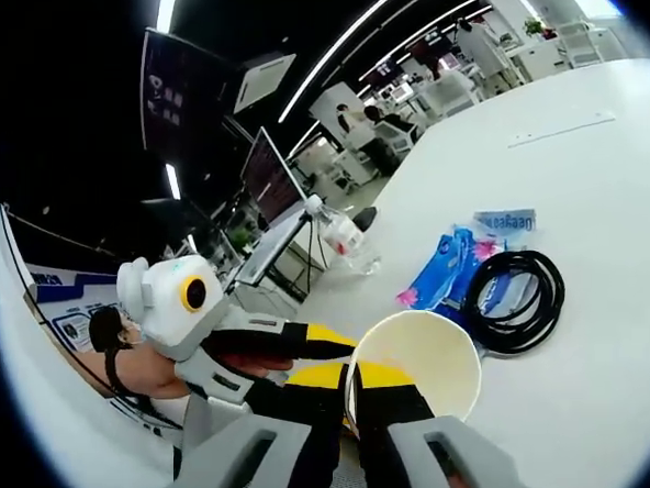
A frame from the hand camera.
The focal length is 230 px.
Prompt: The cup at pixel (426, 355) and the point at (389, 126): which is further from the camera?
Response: the point at (389, 126)

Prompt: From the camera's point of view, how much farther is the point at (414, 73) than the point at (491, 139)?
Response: 2230 mm

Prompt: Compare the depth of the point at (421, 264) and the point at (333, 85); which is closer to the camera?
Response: the point at (421, 264)

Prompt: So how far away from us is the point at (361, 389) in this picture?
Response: 73 mm

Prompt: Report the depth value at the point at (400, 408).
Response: 58 mm

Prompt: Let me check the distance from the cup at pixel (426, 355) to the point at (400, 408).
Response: 53 mm

